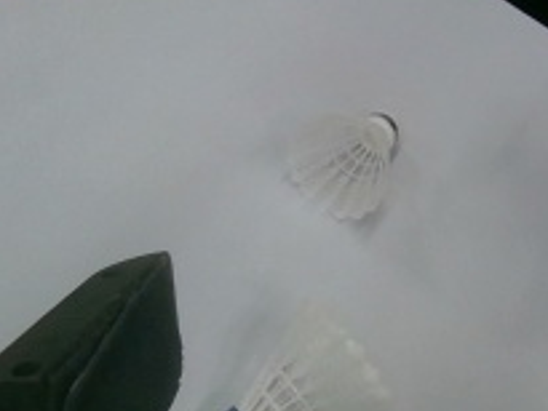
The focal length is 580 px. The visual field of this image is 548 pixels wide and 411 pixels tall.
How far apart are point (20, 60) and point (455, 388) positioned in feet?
1.028

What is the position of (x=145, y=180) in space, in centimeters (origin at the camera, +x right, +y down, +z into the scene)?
(-7.0, -1.3, 33.7)

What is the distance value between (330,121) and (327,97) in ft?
0.075

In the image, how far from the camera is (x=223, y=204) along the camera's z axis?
1.107 feet

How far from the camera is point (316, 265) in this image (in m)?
0.325

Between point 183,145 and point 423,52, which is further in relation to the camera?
point 423,52

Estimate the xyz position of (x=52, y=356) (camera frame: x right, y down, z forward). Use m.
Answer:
(-0.025, 0.017, 0.068)

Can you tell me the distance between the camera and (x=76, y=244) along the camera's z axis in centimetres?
30.8

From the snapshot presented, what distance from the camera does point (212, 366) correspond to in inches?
11.13

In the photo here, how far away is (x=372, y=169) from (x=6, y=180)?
206mm

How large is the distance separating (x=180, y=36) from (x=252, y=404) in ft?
0.850

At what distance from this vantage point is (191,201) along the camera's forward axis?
335 mm

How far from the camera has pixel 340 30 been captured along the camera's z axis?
44.3cm

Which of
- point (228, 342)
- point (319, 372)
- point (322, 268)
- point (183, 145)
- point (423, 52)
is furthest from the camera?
point (423, 52)

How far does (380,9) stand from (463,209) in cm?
19.2

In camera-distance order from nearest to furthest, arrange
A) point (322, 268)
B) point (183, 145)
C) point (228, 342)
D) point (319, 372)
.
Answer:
1. point (319, 372)
2. point (228, 342)
3. point (322, 268)
4. point (183, 145)

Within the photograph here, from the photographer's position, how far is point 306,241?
13.11 inches

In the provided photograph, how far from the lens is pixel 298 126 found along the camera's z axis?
1.250 feet

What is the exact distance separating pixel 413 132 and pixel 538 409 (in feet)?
0.652

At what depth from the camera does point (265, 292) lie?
0.311m

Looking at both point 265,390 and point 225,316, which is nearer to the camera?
point 265,390

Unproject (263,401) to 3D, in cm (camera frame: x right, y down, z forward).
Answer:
(-0.4, 8.4, 24.5)
